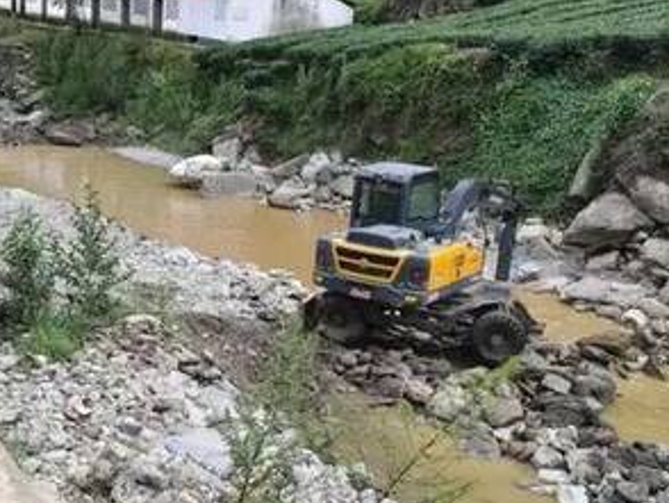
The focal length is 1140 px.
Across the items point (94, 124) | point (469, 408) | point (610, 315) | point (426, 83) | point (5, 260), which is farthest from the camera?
point (94, 124)

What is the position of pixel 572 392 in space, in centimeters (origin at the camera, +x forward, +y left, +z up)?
(1291, -256, -154)

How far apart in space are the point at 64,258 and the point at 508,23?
16.6 metres

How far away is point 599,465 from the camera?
1095cm

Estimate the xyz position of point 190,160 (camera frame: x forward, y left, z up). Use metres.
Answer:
(26.09, 3.33, 2.10)

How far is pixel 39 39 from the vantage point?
36930 millimetres

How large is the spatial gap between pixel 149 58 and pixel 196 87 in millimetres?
3036

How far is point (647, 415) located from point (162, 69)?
22.1 metres

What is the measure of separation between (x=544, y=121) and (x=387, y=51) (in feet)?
15.6

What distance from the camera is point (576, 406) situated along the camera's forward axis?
488 inches

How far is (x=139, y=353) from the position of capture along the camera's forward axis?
10.8 metres

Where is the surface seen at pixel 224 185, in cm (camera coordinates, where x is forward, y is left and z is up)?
(2446, 238, 142)

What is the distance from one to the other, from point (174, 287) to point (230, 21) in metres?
19.8

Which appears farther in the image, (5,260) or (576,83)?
(576,83)

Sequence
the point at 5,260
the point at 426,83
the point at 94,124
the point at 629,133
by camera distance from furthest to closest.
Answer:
the point at 94,124 → the point at 426,83 → the point at 629,133 → the point at 5,260

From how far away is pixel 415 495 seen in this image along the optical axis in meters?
9.80

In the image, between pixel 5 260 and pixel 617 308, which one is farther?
pixel 617 308

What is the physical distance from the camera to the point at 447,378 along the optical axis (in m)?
12.7

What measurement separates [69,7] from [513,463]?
29.9m

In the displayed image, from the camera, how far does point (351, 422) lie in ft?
37.5

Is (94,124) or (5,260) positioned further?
(94,124)

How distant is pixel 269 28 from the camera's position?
33.9 m

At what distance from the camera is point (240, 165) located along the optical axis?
1050 inches
